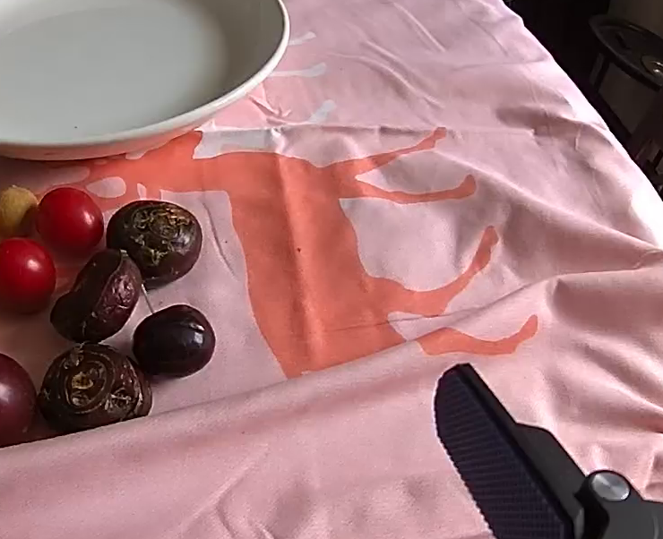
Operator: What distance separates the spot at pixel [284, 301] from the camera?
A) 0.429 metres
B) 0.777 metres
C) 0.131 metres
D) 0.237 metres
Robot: D
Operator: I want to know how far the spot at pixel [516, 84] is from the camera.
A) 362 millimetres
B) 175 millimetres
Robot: A
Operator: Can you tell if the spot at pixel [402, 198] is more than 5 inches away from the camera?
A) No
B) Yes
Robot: B
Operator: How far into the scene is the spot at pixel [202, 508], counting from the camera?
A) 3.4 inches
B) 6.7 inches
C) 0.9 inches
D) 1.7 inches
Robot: B
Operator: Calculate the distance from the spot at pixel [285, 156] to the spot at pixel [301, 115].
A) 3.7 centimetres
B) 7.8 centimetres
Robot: A
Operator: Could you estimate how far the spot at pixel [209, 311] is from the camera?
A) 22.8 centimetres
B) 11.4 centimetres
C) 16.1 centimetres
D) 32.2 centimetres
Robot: A
